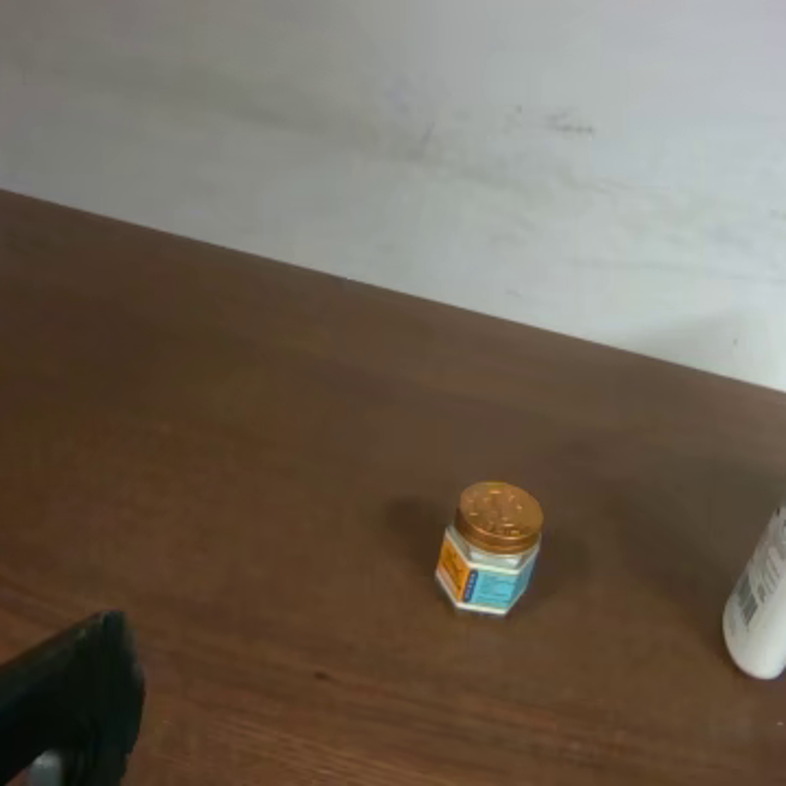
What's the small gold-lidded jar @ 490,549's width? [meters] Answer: 0.04 meters
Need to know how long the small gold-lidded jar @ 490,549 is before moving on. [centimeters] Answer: 6 centimeters
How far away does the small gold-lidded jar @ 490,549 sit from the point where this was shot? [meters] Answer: 0.30 meters
